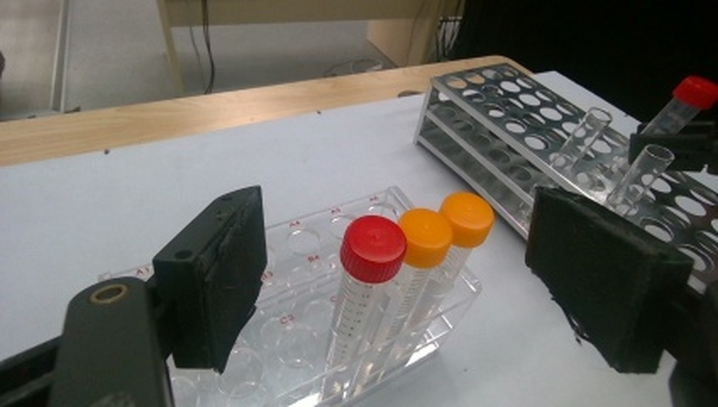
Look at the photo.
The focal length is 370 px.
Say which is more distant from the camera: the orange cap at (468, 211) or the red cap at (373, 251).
orange cap
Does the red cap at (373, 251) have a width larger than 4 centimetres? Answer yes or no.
no
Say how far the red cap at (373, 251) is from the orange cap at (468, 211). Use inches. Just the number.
1.9
